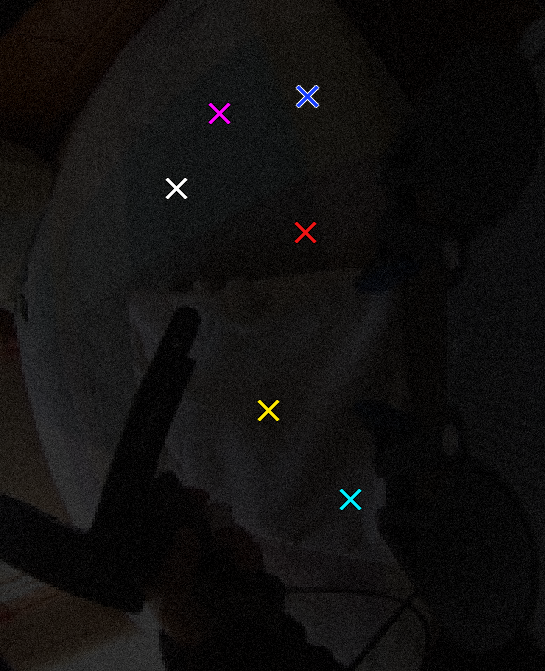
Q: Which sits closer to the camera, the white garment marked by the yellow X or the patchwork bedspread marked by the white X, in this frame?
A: the white garment
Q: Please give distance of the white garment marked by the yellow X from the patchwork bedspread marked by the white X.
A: around 22.1 cm
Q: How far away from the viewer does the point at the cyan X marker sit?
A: around 19.3 cm
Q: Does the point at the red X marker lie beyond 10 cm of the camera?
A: yes
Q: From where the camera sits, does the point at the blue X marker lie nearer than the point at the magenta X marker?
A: yes
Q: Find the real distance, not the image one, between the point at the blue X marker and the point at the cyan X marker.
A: around 28.9 cm
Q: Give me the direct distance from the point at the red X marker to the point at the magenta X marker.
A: around 15.0 cm
